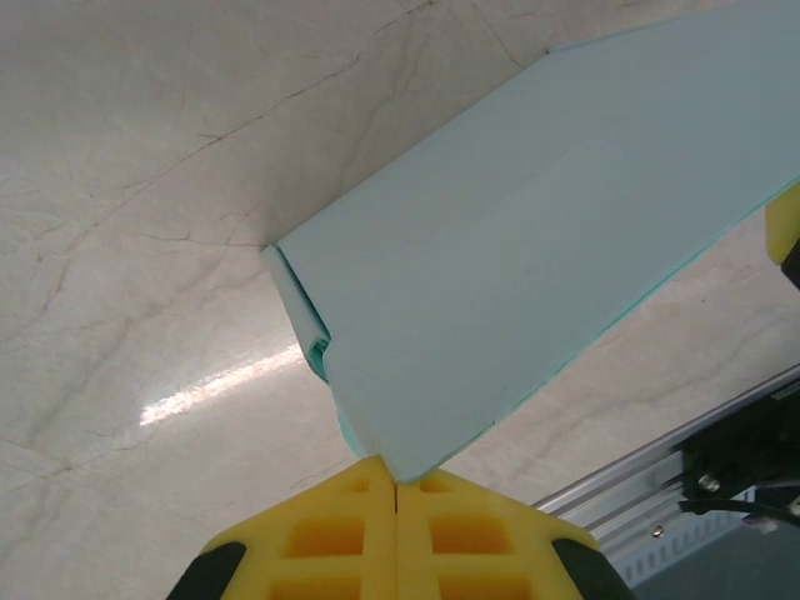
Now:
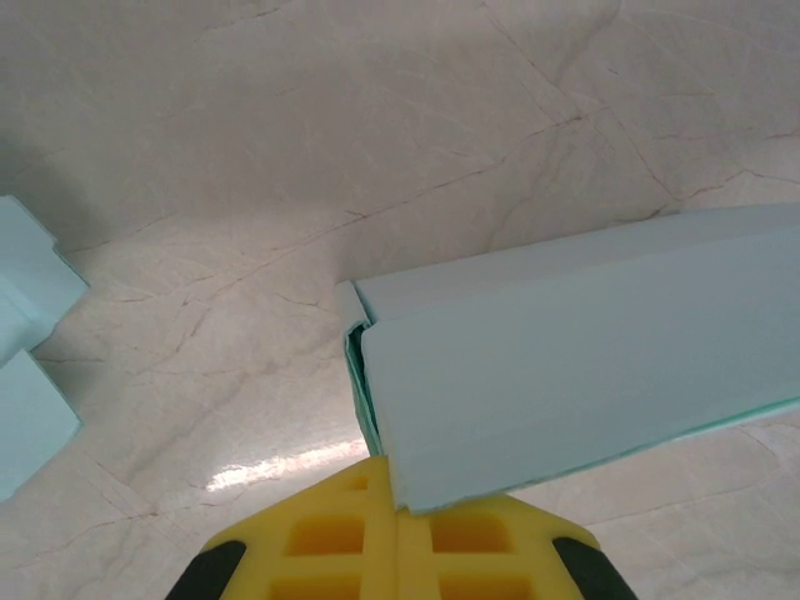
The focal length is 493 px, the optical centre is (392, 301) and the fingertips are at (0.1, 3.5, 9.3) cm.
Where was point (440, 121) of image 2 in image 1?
[282, 21]
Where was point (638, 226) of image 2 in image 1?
[495, 96]
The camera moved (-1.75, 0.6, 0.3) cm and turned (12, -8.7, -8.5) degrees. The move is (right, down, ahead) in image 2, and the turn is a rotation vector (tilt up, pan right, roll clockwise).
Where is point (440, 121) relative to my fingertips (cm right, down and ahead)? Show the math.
In image 1: (282, 21)
Lens distortion: small
Corrected for the turn = (282, 21) rotated by (-12, 8.7, 8.5) degrees = (396, 141)
Shift in x = 396 − 440 = -44 px
Pixels from centre = 396 − 392 = 4 px
Depth = (focal length × move right − pixels from centre × move ahead) / shift = (493 × (-1.75) − 4 × 0.3) / (-44) = (-862.75 − 1.2) / (-44) = -863.95 / (-44) = 19.6 cm
Right of the camera = (x − centre x) × depth / focal length = (440 − 392) × 19.6 / 493 = 1.9 cm
Down from the camera = (y − centre y) × depth / focal length = (121 − 301) × 19.6 / 493 = -7.2 cm
Offset = (right, down, depth) − fingertips = (1.9, -7.2, 19.6) − (0.1, 3.5, 9.3) = (1.8, -10.7, 10.3) cm
Between the fingers? no
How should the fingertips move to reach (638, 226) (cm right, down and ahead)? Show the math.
In image 1: (495, 96)
Lens distortion: small
Corrected for the turn = (495, 96) rotated by (-12, 8.7, 8.5) degrees = (589, 224)
Shift in x = 589 − 638 = -49 px
Pixels from centre = 589 − 392 = 197 px
Depth = (focal length × move right − pixels from centre × move ahead) / shift = (493 × (-1.75) − 197 × 0.3) / (-49) = (-862.75 − 59.1) / (-49) = -921.85 / (-49) = 18.8 cm
Right of the camera = (x − centre x) × depth / focal length = (638 − 392) × 18.8 / 493 = 9.4 cm
Down from the camera = (y − centre y) × depth / focal length = (226 − 301) × 18.8 / 493 = -2.9 cm
Offset = (right, down, depth) − fingertips = (9.4, -2.9, 18.8) − (0.1, 3.5, 9.3) = (9.3, -6.4, 9.5) cm
Between the fingers? no
